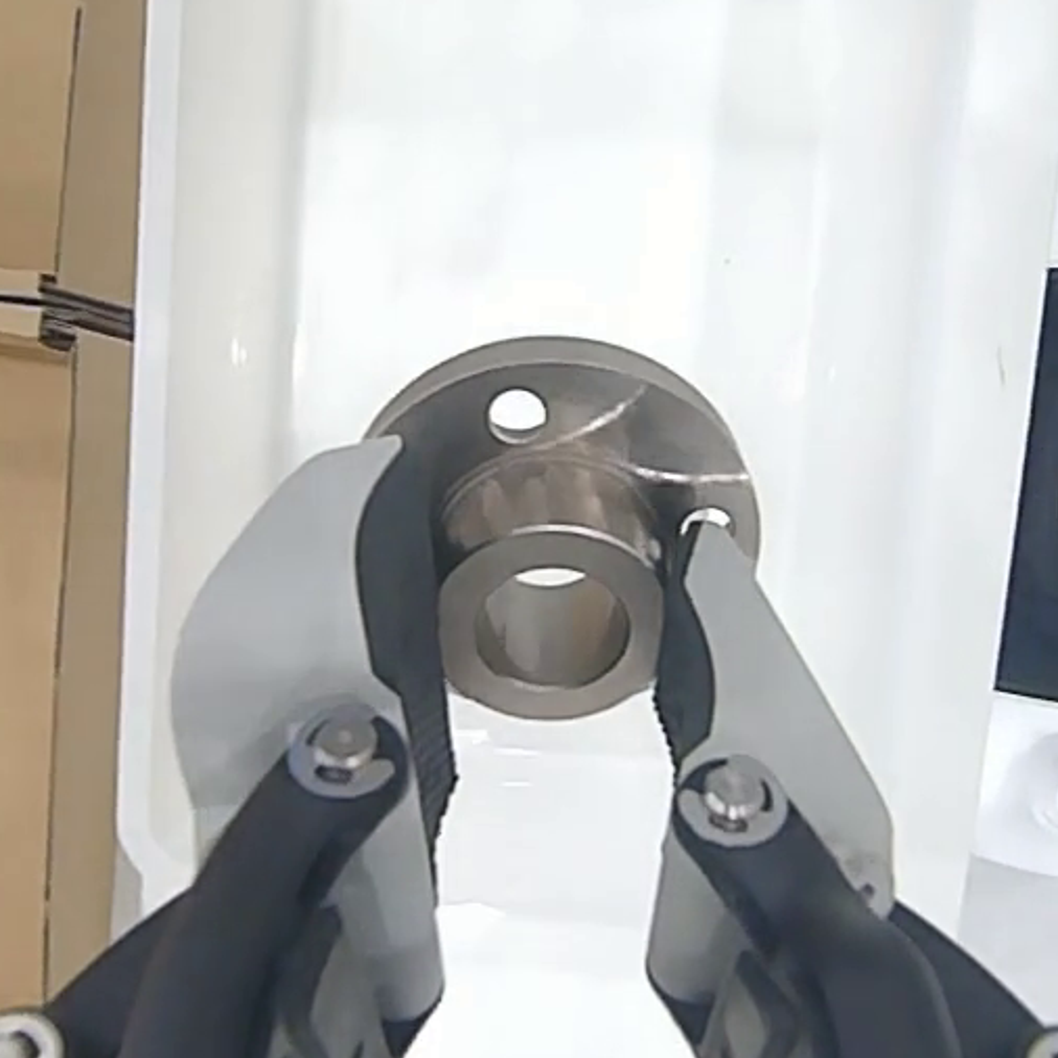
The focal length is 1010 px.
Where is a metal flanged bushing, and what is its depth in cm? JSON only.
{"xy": [567, 458], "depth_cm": 12.5}
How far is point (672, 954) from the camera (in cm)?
9.1
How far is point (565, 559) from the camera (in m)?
0.120
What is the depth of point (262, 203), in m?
0.328
